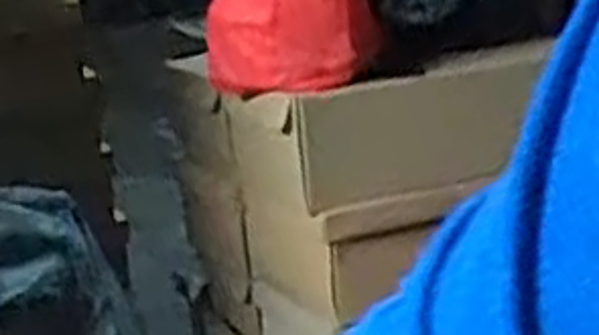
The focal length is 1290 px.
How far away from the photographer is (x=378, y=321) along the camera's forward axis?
13.02 inches

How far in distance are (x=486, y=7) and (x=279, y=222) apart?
28.1 centimetres

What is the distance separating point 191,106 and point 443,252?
37.46 inches

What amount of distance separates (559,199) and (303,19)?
0.841m

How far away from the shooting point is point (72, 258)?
1.721 metres

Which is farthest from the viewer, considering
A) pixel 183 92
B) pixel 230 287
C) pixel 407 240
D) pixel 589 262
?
pixel 230 287

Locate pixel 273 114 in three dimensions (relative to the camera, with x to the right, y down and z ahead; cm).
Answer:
(-2.3, -4.5, 110.4)

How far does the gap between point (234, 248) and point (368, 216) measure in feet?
0.786

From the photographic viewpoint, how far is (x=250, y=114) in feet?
3.755

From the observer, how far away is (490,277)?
279mm

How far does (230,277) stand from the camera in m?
1.376

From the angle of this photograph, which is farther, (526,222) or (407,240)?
(407,240)

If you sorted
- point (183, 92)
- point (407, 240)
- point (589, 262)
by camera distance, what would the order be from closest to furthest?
point (589, 262) < point (407, 240) < point (183, 92)

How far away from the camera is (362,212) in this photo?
109.2 centimetres

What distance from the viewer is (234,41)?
1091 millimetres

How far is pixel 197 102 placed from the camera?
4.022 feet

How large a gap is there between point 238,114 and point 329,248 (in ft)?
0.544

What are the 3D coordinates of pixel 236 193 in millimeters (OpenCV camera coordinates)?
(-60, 25, 1222)

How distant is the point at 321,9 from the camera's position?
3.610 ft

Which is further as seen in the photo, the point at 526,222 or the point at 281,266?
the point at 281,266

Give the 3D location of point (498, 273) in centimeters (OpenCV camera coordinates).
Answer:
(4.3, 2.3, 27.5)

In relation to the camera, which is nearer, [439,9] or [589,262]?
[589,262]

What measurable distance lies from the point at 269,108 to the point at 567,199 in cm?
85.7
